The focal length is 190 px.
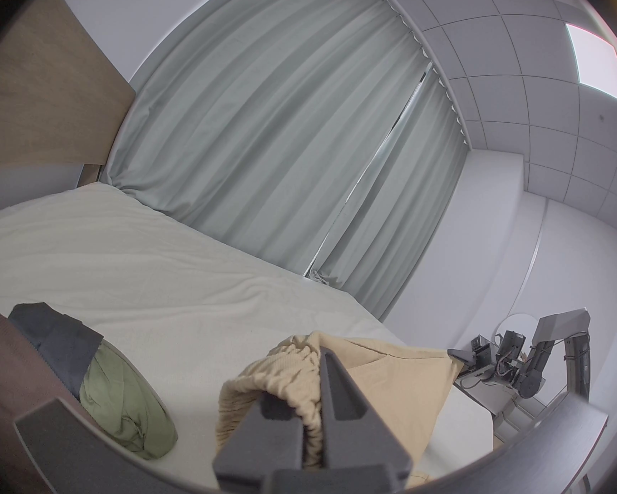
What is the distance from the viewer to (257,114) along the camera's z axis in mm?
862

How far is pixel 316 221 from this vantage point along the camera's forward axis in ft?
4.19

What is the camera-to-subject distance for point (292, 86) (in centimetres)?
88.3

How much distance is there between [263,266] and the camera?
1.05 m

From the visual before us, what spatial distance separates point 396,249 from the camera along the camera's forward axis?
1728 mm

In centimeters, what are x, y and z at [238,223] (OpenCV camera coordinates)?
(-41.5, -14.0, 106.1)

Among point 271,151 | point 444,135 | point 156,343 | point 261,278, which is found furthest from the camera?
point 444,135

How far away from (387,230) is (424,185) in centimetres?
65.3

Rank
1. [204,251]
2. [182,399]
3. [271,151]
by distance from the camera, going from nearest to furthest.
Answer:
[182,399] < [204,251] < [271,151]

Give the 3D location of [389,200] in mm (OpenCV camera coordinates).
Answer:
(679, -398, 1471)

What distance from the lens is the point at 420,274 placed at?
1987mm

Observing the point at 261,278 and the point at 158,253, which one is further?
the point at 261,278

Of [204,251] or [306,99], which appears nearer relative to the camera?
[204,251]

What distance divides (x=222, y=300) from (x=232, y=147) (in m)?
0.79

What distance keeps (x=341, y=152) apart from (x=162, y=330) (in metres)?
1.30

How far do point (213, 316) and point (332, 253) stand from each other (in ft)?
3.79

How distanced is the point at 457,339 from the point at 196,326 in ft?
7.98

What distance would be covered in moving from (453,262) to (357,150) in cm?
167.7

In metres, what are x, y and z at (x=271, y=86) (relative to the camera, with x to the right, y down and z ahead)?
(-0.206, -0.899, 0.828)

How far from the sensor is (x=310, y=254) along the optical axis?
136.2 centimetres

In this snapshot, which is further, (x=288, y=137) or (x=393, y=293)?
(x=393, y=293)

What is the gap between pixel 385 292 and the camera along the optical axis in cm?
193.1

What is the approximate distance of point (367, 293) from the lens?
1.77 metres
